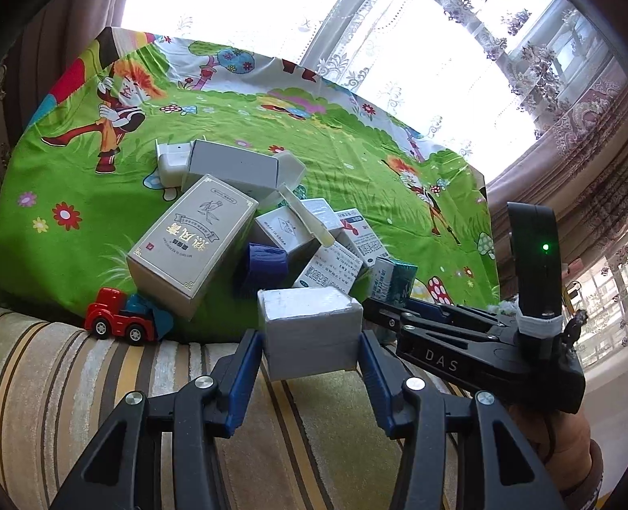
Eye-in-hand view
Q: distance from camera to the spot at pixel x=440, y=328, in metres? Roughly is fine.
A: 0.13 m
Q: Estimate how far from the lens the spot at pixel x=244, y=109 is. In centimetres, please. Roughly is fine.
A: 38 cm
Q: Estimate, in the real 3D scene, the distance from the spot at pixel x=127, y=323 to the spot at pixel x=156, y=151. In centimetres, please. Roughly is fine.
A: 19 cm
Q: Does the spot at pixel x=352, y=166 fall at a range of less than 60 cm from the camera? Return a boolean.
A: true
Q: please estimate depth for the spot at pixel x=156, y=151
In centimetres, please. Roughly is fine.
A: 22 cm
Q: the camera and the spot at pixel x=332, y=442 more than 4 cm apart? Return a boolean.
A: true
